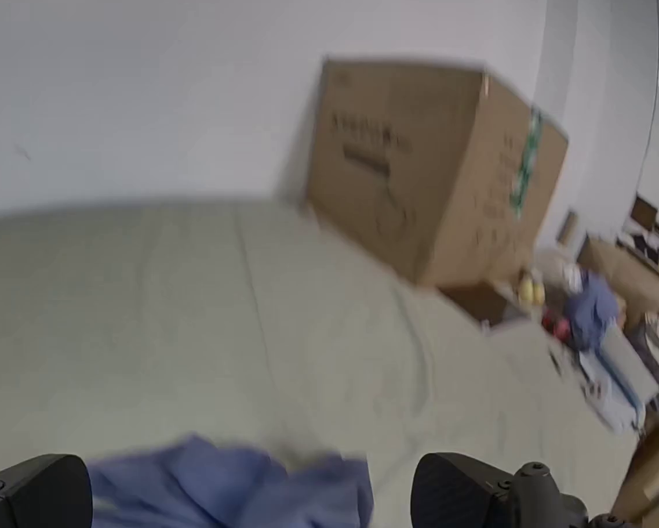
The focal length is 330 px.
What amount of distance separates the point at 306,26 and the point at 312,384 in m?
1.03

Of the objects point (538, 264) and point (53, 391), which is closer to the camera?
point (53, 391)

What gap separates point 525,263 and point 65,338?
1233mm

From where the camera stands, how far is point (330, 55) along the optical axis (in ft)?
3.19

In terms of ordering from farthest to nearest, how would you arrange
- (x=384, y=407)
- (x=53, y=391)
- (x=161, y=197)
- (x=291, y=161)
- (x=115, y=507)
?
(x=291, y=161) → (x=161, y=197) → (x=384, y=407) → (x=53, y=391) → (x=115, y=507)

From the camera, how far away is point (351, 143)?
93.7 cm

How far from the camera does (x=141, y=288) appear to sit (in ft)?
1.63

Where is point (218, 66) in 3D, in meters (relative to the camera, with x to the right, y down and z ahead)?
(-0.289, -0.589, 0.822)

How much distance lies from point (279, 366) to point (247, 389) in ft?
0.21

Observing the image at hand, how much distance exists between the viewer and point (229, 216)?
0.88 metres

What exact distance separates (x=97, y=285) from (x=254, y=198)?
667mm

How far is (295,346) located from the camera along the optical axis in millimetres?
479

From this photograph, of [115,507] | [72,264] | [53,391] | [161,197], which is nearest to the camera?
[115,507]

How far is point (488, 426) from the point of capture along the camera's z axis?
43.2 cm

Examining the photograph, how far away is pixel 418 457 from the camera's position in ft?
1.18

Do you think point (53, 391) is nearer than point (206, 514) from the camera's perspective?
No

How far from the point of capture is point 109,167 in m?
0.79

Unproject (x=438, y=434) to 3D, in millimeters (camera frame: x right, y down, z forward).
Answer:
(159, 222, 398)

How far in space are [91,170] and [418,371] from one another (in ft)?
3.19

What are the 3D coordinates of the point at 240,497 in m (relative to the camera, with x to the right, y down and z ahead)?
(-0.070, 0.208, 0.235)

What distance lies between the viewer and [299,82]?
3.202 feet

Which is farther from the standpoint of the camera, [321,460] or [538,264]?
[538,264]

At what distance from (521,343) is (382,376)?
0.42m
